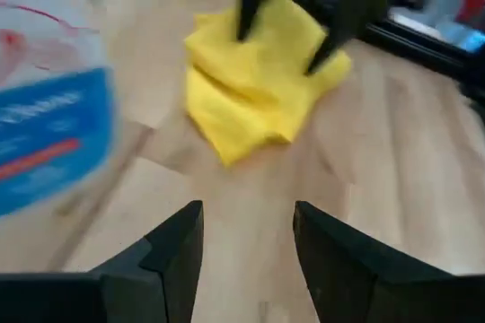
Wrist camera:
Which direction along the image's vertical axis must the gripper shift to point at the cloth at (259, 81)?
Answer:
Up
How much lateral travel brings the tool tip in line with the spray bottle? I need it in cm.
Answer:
10.8cm to the left
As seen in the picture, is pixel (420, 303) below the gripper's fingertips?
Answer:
Yes
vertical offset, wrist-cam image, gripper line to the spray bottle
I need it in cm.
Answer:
2.2cm up
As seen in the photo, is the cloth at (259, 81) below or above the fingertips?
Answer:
Above
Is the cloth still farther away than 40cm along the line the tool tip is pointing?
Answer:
No
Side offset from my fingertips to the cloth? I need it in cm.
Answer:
2.1cm to the right
